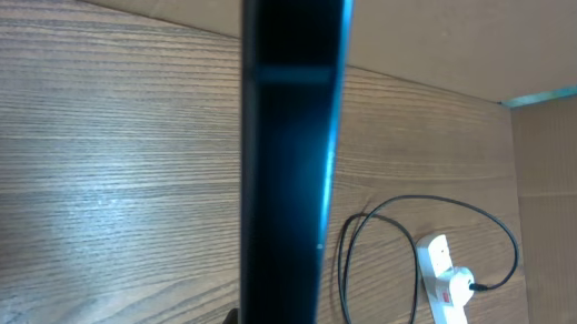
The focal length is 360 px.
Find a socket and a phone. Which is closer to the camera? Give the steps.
Socket: pixel (446, 294), depth ~ 55.5 cm
Phone: pixel (288, 190), depth ~ 4.7 cm
Comparison: 4.7 < 55.5
Answer: phone
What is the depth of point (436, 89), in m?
0.651
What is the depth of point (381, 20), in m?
0.398
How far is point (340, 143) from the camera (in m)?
0.491
